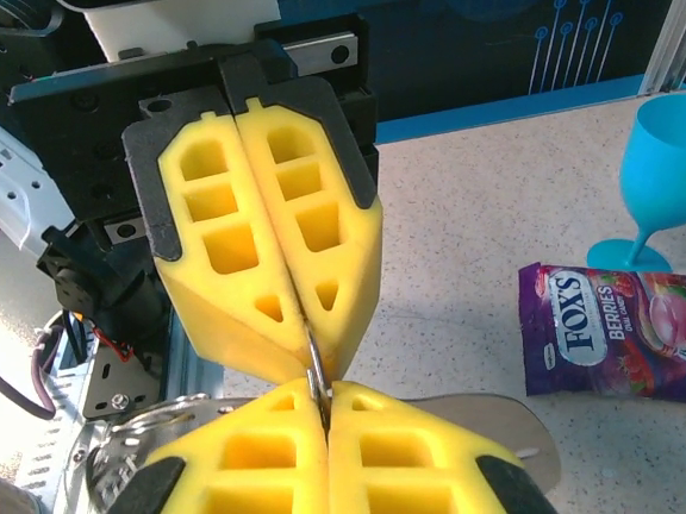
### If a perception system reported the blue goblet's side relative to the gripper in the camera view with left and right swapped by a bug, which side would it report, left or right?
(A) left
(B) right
A

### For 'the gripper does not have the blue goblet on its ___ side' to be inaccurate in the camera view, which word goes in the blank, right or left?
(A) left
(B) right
B

